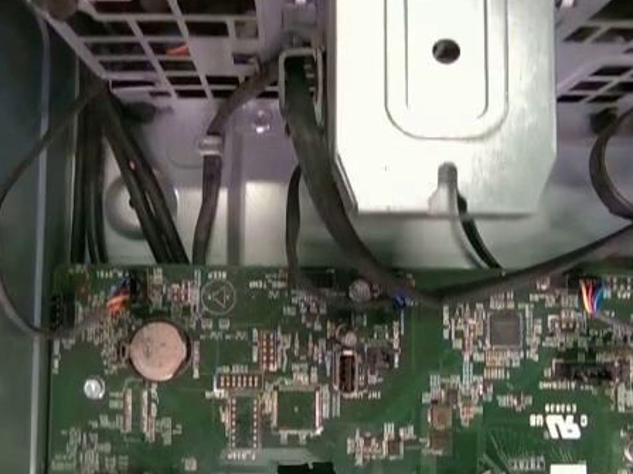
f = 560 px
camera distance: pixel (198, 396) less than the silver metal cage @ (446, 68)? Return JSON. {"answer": false}
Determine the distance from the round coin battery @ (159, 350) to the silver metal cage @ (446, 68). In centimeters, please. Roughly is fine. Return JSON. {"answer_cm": 13}
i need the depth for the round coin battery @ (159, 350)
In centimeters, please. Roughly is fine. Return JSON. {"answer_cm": 19}
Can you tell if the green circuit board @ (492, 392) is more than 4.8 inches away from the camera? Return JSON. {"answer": true}
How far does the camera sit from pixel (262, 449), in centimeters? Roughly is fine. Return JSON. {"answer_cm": 20}
